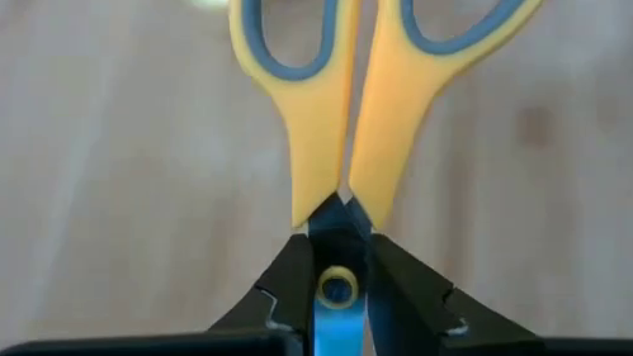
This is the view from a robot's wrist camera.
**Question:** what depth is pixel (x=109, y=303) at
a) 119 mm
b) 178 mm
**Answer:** b) 178 mm

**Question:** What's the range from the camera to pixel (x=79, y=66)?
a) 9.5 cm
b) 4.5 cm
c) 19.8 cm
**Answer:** c) 19.8 cm

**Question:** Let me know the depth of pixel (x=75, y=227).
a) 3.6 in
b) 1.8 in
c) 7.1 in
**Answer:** c) 7.1 in

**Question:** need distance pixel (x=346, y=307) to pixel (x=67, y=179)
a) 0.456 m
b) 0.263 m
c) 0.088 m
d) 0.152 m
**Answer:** d) 0.152 m

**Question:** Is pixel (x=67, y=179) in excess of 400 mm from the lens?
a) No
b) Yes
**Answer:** a) No

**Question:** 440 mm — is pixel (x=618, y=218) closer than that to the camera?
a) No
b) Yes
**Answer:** b) Yes

